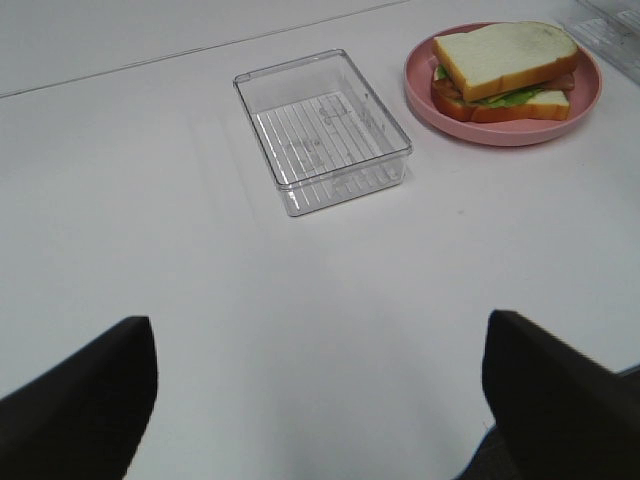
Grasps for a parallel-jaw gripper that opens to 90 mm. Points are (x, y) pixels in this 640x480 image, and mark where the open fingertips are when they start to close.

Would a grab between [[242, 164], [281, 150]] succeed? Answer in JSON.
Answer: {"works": true}

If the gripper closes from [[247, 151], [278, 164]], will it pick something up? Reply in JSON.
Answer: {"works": false, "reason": "slips"}

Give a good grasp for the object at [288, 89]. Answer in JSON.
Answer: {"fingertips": [[244, 165], [279, 150]]}

